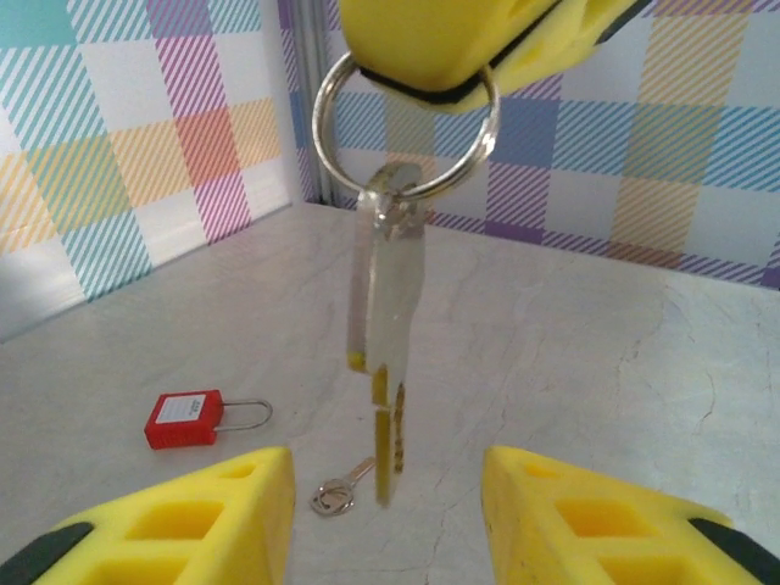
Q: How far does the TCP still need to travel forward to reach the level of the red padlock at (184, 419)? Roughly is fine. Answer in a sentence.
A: Looking down the gripper's axis, the fingertips are behind the red padlock at (184, 419) by 0.20 meters.
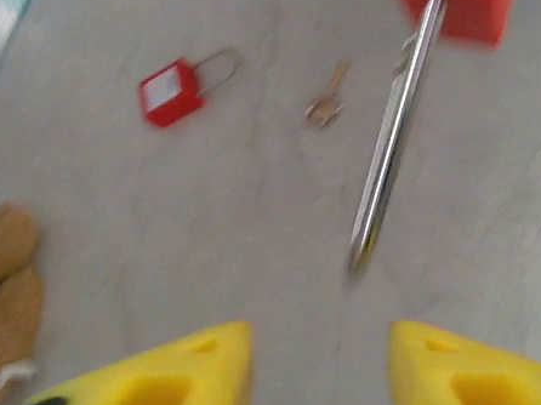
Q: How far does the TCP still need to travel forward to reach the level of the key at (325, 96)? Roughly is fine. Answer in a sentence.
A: Looking down the gripper's axis, the fingertips are behind the key at (325, 96) by 0.25 meters.
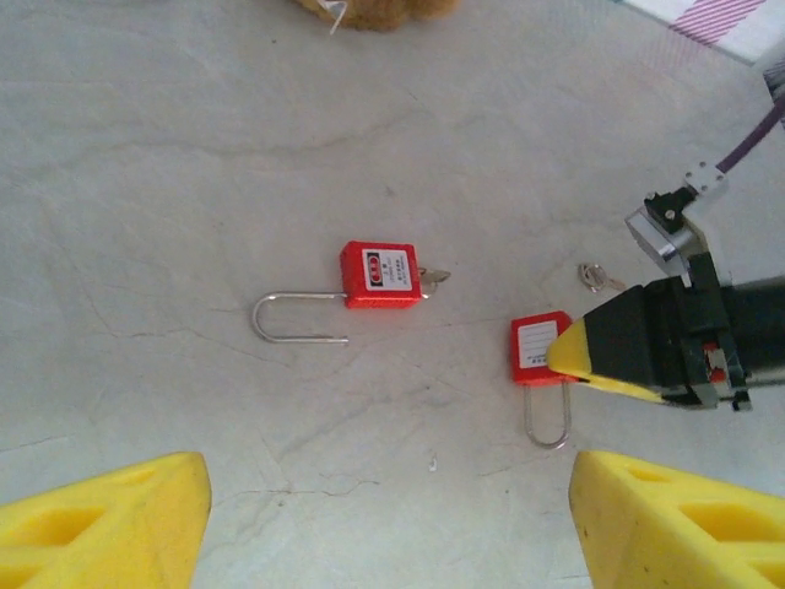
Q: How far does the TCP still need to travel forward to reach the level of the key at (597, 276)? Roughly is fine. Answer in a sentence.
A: Looking down the gripper's axis, the fingertips are behind the key at (597, 276) by 0.30 meters.
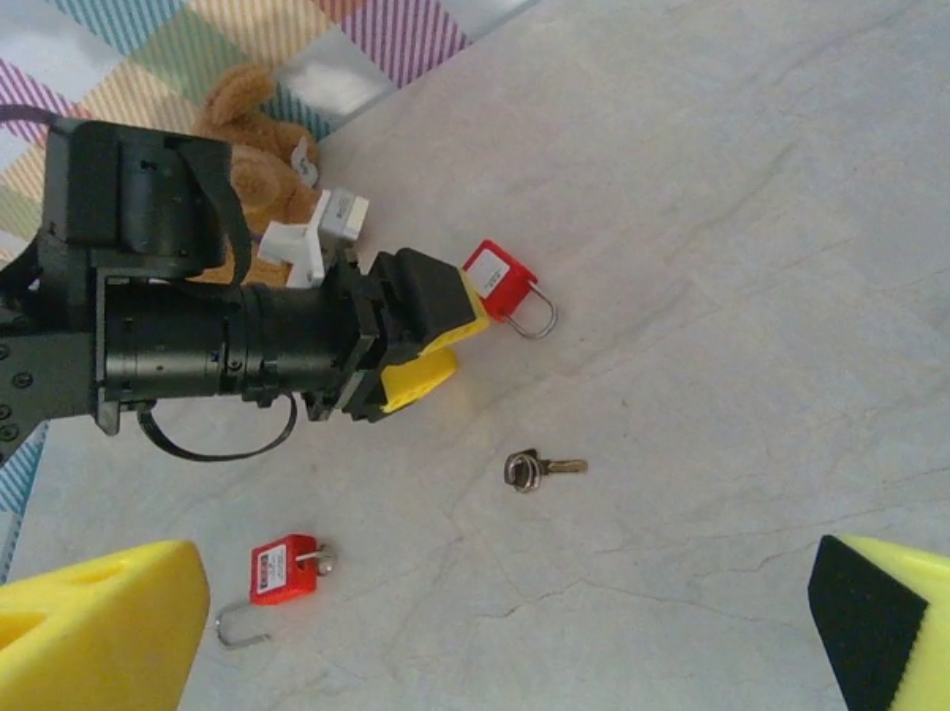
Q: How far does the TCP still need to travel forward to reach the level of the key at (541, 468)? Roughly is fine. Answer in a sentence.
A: Looking down the gripper's axis, the fingertips are behind the key at (541, 468) by 0.22 meters.
